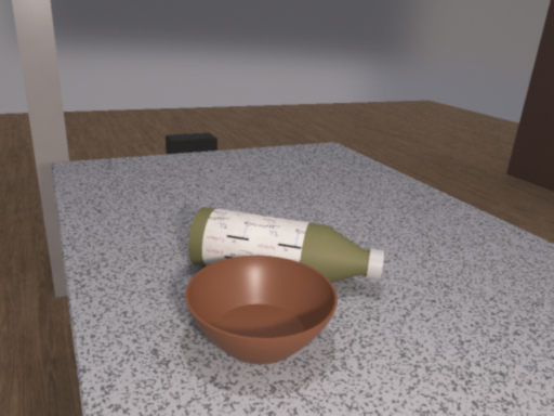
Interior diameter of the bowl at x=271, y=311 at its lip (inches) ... 4.6
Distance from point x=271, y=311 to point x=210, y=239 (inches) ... 3.8
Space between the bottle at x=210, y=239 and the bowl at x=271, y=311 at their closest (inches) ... 0.5
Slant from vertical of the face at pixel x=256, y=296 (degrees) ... 37
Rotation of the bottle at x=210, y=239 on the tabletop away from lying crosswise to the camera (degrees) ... 14
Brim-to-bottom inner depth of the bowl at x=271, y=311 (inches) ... 1.5
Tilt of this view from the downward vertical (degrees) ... 68
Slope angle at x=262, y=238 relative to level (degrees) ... 49
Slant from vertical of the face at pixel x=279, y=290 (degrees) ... 34
